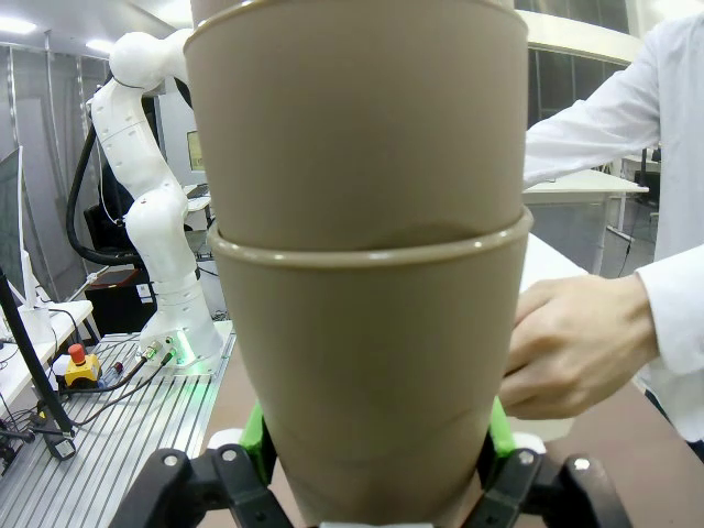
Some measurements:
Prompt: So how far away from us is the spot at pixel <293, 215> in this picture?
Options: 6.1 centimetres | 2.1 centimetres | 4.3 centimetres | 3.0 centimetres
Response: 6.1 centimetres

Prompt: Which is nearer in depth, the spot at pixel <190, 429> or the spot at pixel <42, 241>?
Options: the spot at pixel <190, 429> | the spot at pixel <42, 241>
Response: the spot at pixel <190, 429>

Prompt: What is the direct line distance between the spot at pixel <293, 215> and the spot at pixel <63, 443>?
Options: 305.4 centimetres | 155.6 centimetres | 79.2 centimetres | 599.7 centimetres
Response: 79.2 centimetres

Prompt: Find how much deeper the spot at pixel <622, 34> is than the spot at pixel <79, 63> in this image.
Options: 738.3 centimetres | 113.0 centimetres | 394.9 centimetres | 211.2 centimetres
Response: 113.0 centimetres

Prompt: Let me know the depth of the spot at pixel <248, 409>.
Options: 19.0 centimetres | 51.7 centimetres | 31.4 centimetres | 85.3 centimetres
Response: 51.7 centimetres

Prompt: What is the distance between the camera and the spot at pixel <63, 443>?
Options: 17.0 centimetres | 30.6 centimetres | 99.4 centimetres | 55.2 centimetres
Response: 55.2 centimetres

